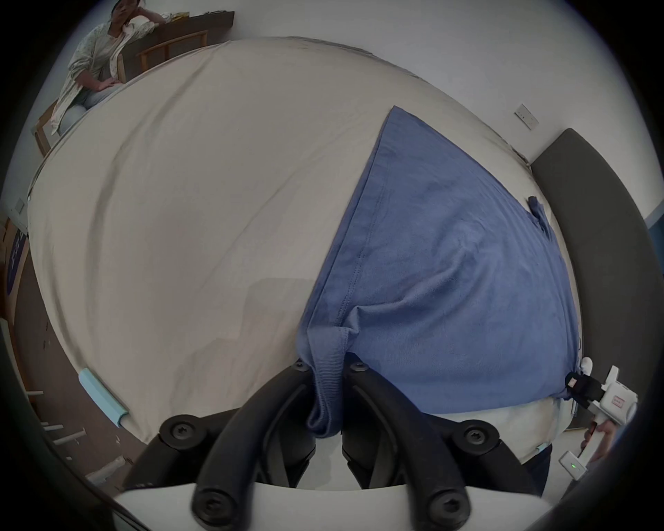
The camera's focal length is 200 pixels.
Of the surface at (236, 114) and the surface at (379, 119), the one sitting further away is the surface at (379, 119).
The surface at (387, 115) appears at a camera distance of 27.0 cm.
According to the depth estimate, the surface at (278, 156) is 17.1 cm from the camera.
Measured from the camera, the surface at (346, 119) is 22.6 cm away.
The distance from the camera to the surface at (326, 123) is 20.9 cm.
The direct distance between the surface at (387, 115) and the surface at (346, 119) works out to 10.6 cm.
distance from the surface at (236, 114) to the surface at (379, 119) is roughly 21.6 cm
